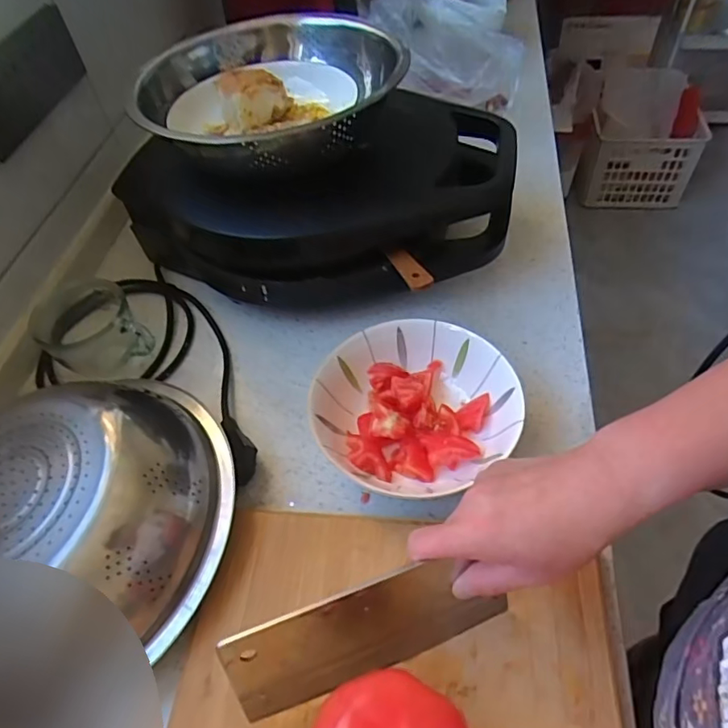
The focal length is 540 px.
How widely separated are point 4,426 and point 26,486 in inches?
2.72

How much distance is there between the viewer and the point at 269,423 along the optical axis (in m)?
0.532

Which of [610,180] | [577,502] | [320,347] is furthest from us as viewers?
[610,180]

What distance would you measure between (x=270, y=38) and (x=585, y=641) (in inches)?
26.05

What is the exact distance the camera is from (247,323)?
614 millimetres

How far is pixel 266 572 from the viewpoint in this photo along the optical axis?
416 mm

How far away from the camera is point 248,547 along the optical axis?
430 millimetres

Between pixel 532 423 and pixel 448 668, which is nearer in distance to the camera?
pixel 448 668

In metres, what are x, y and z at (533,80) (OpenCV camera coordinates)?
(0.244, -0.407, 0.781)

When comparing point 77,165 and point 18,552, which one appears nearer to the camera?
point 18,552

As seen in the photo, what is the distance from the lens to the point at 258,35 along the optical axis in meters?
0.604

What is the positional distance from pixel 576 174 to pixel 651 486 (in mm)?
1725

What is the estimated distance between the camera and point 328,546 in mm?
429

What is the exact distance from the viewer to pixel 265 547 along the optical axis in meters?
0.430

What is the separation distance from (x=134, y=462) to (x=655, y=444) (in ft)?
1.116

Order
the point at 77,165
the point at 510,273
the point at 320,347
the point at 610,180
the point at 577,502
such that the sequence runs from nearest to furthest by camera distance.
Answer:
the point at 577,502
the point at 320,347
the point at 510,273
the point at 77,165
the point at 610,180

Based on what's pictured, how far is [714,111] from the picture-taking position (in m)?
1.964

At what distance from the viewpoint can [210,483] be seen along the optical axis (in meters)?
0.435

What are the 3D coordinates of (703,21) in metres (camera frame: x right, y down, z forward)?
(1.122, -1.132, 1.793)

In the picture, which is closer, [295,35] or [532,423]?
[532,423]

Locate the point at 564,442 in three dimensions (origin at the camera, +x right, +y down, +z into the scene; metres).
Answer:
(0.181, 0.071, 0.490)

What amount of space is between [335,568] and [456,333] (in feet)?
0.775

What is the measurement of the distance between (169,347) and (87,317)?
0.296ft
